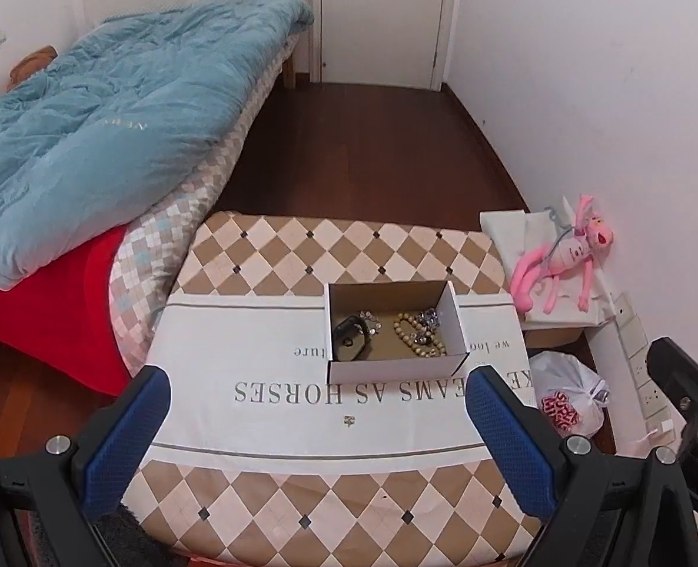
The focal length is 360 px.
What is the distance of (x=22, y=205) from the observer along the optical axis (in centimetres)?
40.9

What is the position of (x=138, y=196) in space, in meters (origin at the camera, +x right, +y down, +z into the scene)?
(-0.379, -0.155, 0.560)

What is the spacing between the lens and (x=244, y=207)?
1.361 m

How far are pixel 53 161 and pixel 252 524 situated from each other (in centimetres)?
67.7

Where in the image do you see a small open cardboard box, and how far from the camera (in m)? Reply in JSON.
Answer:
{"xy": [394, 368], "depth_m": 0.445}

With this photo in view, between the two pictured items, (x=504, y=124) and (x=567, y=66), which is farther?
(x=504, y=124)

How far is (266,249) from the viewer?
0.620 m

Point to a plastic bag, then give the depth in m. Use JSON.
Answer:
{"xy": [569, 402], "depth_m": 0.741}

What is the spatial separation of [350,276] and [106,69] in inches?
53.73

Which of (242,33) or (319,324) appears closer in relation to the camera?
(319,324)

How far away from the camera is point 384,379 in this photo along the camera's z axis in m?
0.473

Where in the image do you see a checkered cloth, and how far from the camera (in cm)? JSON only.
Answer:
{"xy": [313, 511], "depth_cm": 36.7}

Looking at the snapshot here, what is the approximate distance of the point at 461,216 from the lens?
143.3 centimetres

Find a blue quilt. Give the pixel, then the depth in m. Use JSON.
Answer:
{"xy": [90, 146], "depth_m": 0.501}

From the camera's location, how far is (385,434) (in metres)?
0.435

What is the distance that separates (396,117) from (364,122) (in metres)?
0.225

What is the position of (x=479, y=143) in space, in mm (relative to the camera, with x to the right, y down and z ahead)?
(736, -757, 1791)

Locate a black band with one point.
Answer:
(350,333)

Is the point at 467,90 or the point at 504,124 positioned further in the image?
the point at 467,90

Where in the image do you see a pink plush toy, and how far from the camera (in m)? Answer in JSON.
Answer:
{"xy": [572, 252], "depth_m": 0.911}

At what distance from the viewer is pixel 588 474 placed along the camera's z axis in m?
0.060

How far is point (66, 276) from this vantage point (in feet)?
1.581

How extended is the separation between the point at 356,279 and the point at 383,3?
7.086 feet
